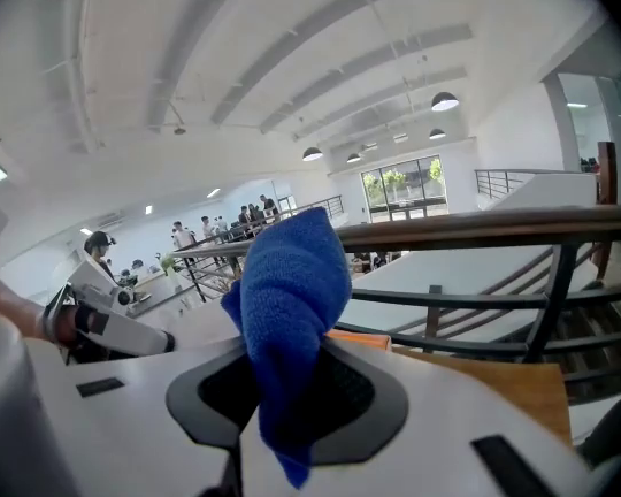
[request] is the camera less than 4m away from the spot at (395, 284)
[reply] Yes
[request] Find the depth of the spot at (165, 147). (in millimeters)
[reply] Estimated at 2671mm.
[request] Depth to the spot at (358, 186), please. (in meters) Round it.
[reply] It's about 7.19m away.
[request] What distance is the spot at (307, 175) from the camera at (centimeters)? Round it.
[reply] About 627cm.
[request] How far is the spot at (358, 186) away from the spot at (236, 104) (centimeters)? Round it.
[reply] Approximately 562cm.
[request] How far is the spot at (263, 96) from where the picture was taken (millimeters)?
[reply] About 3041mm.
